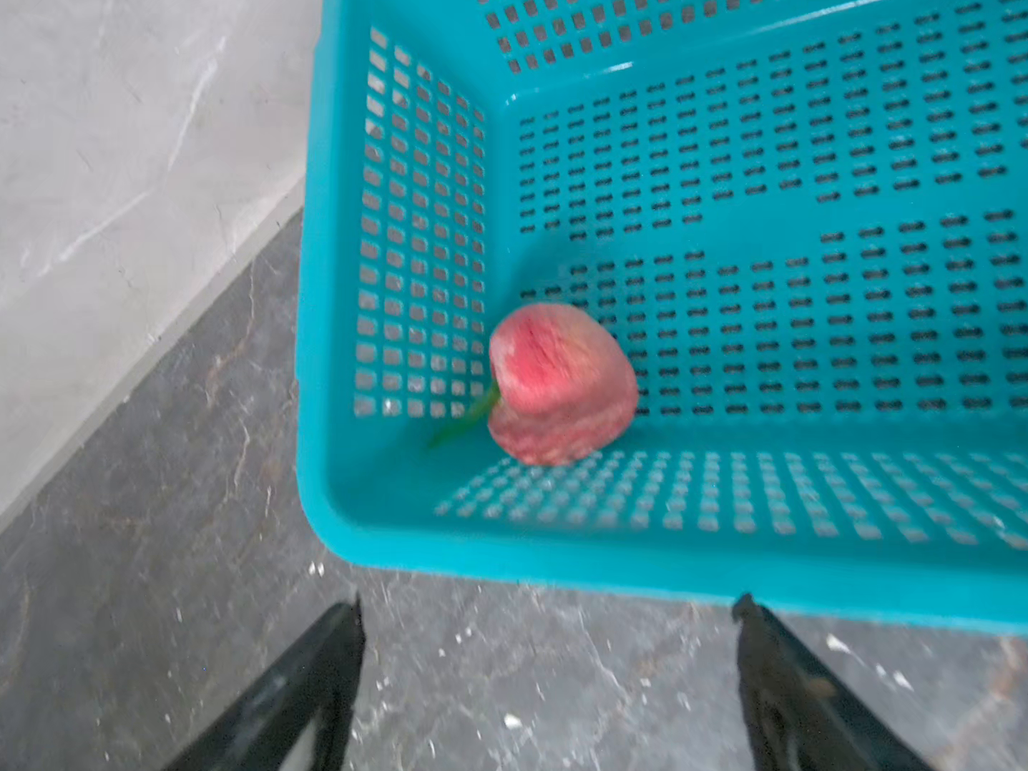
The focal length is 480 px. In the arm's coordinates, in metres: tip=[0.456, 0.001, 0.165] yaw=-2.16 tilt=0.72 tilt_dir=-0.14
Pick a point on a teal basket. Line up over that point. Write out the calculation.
Teal basket: pixel (877, 161)
Going straight down, the gripper lands at: (616, 569)
Error right in the picture ≈ 0.099 m
Error up in the picture ≈ 0.150 m
Picture right, in the arm's axes = (cos(yaw), sin(yaw)) = (cos(-2.16), sin(-2.16)) = (-0.556, -0.831)
Picture up, in the arm's axes = (-sin(yaw), cos(yaw)) = (0.831, -0.556)
Move = error right × picture right + error up × picture up = 0.099 × (-0.556, -0.831) + 0.150 × (0.831, -0.556) = (0.070, -0.166) m
Target = tip + move = (0.456, 0.001) + (0.070, -0.166) = (0.526, -0.165) m
Length of the move = √(0.070² + (-0.166)²) = 0.180 m
Lined up before the move (within 0.02 m)? 0.180 ≥ 0.02, so no
